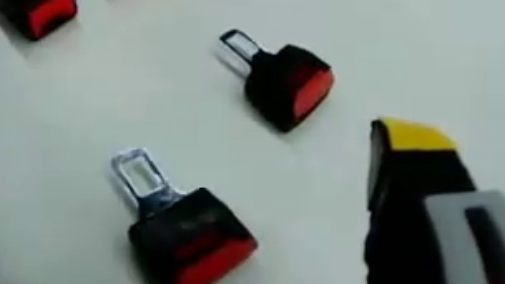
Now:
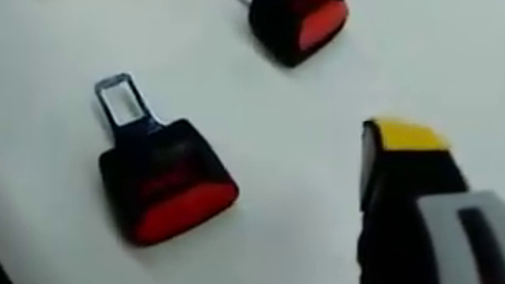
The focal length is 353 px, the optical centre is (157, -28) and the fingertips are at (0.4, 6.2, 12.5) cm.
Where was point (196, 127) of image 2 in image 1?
[215, 194]
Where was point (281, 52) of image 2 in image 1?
[276, 119]
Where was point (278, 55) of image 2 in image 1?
[273, 122]
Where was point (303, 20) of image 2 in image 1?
[296, 91]
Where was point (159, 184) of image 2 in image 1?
[190, 247]
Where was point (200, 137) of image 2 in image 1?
[221, 203]
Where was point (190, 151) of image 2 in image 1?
[215, 218]
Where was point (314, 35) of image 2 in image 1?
[307, 103]
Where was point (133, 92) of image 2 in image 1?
[150, 165]
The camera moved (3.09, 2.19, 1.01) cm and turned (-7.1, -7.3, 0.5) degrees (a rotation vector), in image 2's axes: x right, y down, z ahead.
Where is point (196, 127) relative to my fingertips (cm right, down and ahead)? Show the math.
In image 1: (215, 194)
Lens distortion: too large to triangulate
Depth by eye ≈ 16.6 cm
Right of the camera ≈ 2.0 cm
Down from the camera ≈ 7.8 cm
From the fingertips = (right, down, depth) − fingertips = (2.0, 7.8, 16.6) − (0.4, 6.2, 12.5) = (1.6, 1.6, 4.1) cm
Between the fingers? no
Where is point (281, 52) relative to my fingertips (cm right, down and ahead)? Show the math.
In image 1: (276, 119)
Lens distortion: too large to triangulate
Depth by eye ≈ 18.8 cm
Right of the camera ≈ 7.0 cm
Down from the camera ≈ 4.5 cm
From the fingertips = (right, down, depth) − fingertips = (7.0, 4.5, 18.8) − (0.4, 6.2, 12.5) = (6.6, -1.7, 6.3) cm
Between the fingers? no
